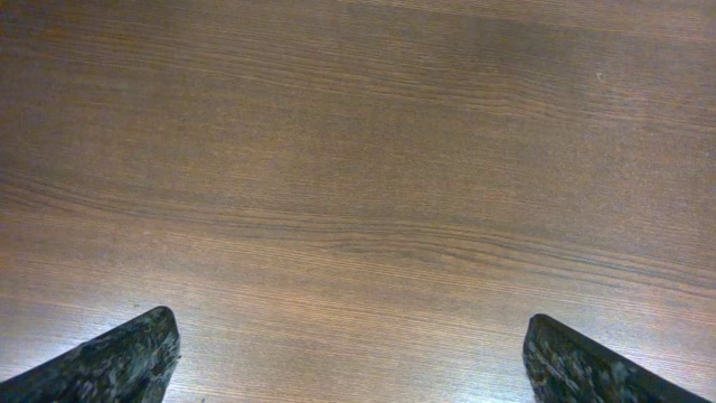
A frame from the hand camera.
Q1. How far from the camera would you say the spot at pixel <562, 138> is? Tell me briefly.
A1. Somewhere near 0.392 m.

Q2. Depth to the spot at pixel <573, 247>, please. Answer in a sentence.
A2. The camera is 0.387 m from the spot at pixel <573, 247>.

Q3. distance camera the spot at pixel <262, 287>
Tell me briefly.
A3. Close to 0.392 m.

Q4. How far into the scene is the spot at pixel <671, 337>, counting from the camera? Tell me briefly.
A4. Depth: 0.381 m.

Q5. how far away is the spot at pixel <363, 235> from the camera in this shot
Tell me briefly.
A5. About 0.392 m.

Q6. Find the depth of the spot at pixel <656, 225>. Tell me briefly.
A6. Estimated at 0.386 m.

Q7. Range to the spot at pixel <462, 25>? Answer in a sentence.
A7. I'd estimate 0.400 m.

